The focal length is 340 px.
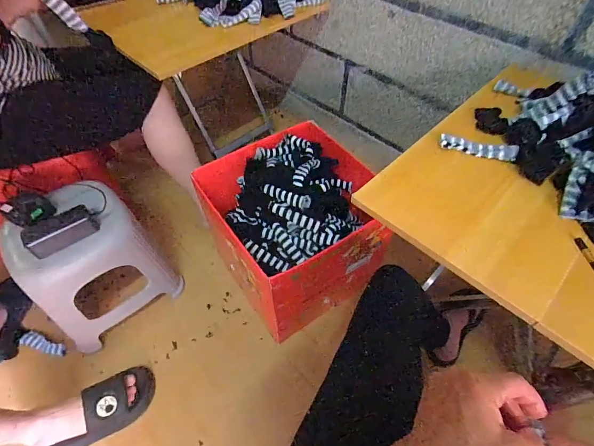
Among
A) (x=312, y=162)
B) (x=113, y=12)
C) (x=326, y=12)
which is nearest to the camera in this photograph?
(x=312, y=162)

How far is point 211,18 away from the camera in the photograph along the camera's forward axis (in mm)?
998

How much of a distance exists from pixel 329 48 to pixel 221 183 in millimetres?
778

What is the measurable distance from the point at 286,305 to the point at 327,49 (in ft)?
3.375

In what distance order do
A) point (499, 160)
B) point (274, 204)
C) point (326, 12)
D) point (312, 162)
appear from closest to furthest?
point (499, 160)
point (274, 204)
point (312, 162)
point (326, 12)

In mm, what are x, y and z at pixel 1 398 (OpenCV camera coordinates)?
(-747, 444, 847)

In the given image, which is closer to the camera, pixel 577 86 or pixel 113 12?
pixel 577 86

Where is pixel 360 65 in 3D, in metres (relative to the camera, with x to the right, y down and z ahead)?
(0.235, -0.579, 1.235)

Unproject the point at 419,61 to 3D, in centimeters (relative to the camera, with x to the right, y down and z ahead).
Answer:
(38.8, -51.1, 105.8)

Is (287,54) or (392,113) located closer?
(392,113)

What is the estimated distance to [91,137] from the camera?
3.619 feet

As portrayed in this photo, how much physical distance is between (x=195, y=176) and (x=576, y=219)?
0.759 m

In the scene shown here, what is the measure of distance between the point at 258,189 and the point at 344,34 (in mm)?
784

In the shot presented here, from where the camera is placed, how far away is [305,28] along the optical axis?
1.321 m

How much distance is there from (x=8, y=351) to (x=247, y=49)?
1.416 metres

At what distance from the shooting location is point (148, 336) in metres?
0.925

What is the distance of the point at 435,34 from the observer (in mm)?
980

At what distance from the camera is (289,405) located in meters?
0.802

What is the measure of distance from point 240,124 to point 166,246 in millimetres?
590

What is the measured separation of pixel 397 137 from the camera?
4.257 ft

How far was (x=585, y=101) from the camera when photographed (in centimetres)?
63.2

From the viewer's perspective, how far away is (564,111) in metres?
0.623

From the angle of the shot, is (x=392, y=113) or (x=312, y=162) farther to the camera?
(x=392, y=113)
